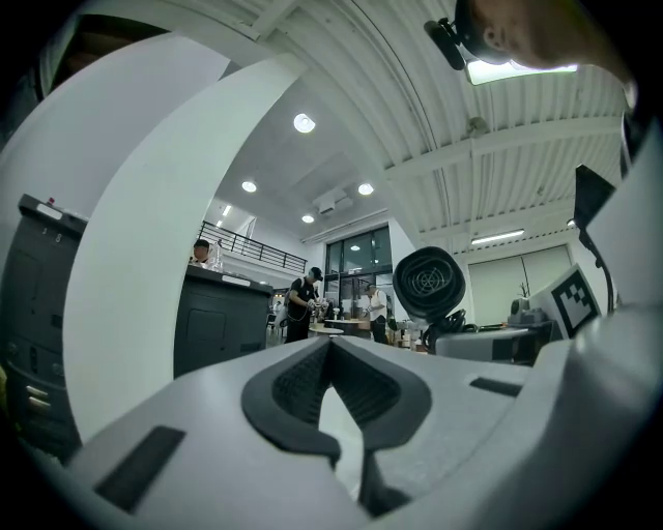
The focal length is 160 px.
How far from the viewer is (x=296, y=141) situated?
12.262ft

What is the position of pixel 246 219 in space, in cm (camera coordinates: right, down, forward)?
(-365.4, -181.6, 622.5)

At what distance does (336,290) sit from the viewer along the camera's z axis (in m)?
6.49

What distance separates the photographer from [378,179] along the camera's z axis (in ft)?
5.29

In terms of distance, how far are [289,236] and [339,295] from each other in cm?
376.8

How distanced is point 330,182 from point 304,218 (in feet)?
7.34

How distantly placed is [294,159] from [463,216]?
15.562 ft

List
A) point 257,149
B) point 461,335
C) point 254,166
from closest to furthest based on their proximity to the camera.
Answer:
point 461,335, point 257,149, point 254,166

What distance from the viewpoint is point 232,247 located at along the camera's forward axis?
5461 millimetres

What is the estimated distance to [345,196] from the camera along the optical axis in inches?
220.25

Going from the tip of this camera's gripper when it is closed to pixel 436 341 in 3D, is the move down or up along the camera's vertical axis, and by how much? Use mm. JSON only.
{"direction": "down", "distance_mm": 28}

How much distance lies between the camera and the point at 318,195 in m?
5.78

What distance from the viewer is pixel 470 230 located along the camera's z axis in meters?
2.46

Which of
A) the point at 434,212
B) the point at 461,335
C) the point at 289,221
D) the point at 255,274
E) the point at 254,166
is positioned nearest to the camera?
the point at 461,335

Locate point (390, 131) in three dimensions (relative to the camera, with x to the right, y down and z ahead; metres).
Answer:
(0.607, -1.309, 1.248)

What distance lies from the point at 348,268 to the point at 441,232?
162.73 inches

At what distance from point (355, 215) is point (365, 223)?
1.636 ft

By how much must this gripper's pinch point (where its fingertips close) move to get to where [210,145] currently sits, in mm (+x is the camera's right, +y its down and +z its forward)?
(-291, -331, 155)

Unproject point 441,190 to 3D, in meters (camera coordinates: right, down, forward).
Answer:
(1.652, -1.043, 1.900)

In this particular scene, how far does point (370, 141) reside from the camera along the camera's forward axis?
1.36m

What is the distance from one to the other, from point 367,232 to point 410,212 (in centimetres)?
417.4

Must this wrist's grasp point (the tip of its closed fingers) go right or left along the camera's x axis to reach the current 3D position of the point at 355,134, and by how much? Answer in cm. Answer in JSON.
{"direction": "right", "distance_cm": 22.2}

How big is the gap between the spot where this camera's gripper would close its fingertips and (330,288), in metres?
6.68

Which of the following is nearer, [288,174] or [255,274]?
[288,174]

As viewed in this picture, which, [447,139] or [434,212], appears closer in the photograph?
[447,139]

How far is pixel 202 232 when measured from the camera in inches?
183.44

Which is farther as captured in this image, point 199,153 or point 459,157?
point 459,157
